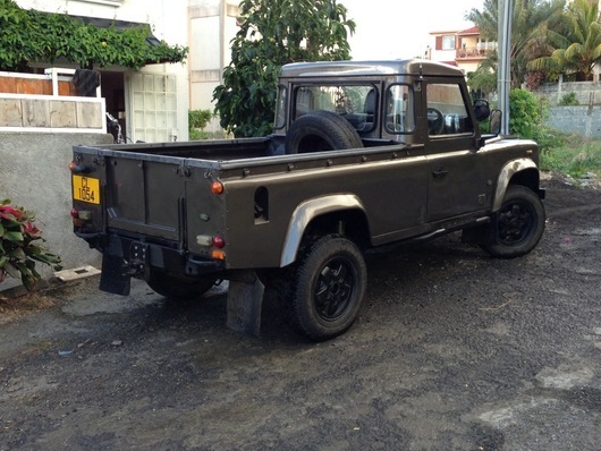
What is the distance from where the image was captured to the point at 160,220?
4963 mm

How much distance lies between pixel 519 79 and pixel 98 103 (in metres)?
36.1

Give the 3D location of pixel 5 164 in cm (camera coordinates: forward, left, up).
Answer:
(679, 274, 56)

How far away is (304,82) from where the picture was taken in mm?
6662

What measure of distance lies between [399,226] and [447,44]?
6115 centimetres

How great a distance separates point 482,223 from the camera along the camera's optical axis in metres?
6.91

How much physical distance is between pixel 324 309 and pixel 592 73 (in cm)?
3930

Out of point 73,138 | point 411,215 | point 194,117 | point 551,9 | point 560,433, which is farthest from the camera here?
point 551,9

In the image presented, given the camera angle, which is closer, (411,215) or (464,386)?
(464,386)

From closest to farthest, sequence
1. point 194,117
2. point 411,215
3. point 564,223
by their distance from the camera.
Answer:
point 411,215
point 564,223
point 194,117

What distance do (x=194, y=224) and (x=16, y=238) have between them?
82.4 inches

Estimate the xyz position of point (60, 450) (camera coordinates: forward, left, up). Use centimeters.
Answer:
(380, 125, -117)

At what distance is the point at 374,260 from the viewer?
7.52 m

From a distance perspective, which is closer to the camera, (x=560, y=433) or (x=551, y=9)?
(x=560, y=433)

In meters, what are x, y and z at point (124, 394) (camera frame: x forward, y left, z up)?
(4.47, 1.08, -1.04)

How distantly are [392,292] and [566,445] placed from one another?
116 inches

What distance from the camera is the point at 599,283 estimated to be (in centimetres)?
654

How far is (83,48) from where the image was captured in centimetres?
1088

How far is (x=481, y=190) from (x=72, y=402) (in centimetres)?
410

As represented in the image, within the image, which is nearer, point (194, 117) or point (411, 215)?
point (411, 215)

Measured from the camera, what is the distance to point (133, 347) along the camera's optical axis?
5329mm

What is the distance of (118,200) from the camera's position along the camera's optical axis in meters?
5.26

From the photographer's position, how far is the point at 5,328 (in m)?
5.90
